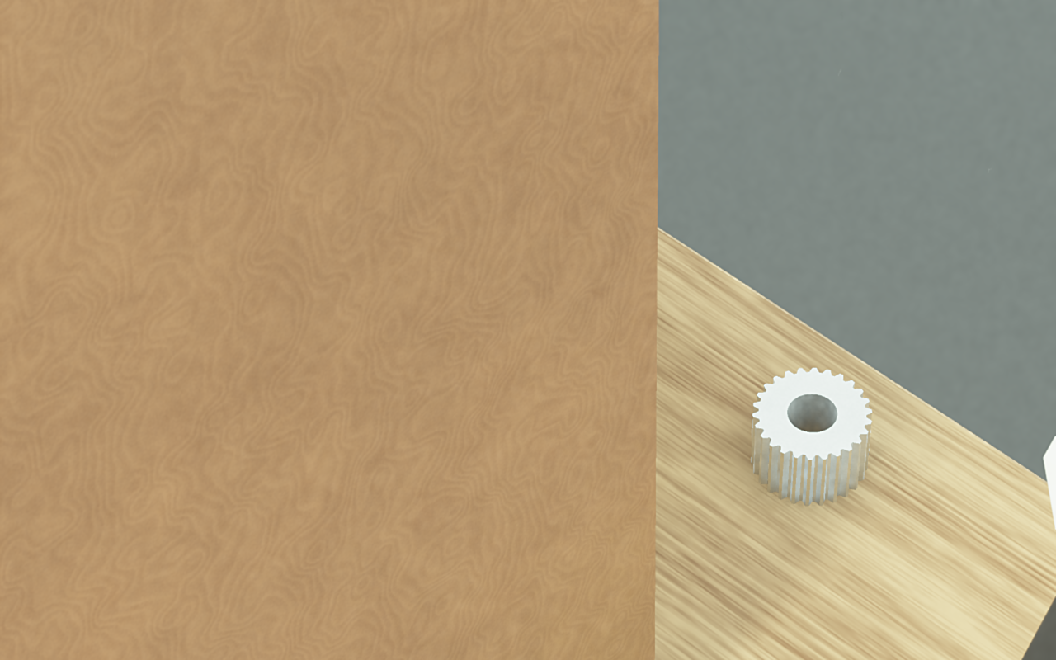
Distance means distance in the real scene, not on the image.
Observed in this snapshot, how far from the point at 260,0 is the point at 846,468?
38.6cm

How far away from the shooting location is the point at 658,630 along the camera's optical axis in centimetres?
83.2

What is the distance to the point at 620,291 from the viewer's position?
0.655 m

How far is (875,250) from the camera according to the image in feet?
5.763

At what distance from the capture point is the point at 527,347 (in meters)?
0.636

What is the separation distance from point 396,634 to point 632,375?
0.080m

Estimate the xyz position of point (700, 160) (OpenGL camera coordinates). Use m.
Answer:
(0.103, 0.101, -1.808)

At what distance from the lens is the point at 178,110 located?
1.638 feet

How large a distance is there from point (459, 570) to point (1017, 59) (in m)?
1.253

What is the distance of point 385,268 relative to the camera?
0.575 m

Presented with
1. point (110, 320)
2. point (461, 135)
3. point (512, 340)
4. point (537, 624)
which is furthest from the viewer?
point (537, 624)

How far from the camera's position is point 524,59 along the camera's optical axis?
57.5cm

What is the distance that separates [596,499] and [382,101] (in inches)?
7.08

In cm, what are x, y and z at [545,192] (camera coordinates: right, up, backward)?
(0.4, 2.8, -60.7)

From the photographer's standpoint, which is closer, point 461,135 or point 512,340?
point 461,135

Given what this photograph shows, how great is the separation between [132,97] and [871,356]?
4.081 ft

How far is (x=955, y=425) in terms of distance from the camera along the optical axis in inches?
34.52

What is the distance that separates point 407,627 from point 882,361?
106.7 cm

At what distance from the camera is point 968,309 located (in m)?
1.725

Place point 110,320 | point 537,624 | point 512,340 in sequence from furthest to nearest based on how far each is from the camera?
point 537,624 → point 512,340 → point 110,320

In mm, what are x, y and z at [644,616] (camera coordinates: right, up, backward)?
(29, -72, -757)

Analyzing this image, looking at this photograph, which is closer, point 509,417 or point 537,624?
point 509,417
